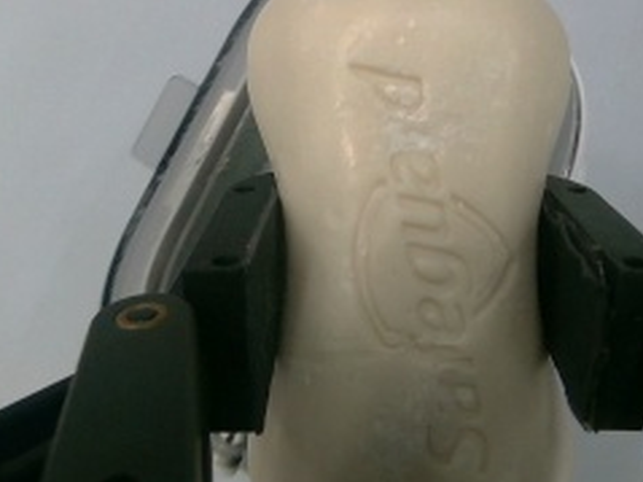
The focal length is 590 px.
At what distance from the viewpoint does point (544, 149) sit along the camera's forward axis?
0.091 m

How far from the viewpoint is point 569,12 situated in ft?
0.607

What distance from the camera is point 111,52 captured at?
204mm

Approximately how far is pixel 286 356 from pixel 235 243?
0.073 feet

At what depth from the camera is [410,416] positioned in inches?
3.43

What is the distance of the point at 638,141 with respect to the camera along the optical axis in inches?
7.03

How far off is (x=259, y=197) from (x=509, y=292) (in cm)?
4.3

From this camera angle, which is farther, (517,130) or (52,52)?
(52,52)

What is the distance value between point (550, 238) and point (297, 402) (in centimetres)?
4.8

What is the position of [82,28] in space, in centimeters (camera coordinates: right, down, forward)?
(-8.2, -7.3, 20.6)

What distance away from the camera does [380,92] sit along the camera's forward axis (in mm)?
86

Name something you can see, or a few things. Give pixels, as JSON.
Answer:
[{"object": "clear soap dish", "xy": [189, 168]}]

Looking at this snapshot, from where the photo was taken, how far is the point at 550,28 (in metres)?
0.090

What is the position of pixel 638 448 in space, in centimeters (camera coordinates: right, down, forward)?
(9.8, 6.4, 17.2)

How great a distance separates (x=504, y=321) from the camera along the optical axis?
87 mm

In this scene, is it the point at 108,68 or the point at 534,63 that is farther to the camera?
the point at 108,68
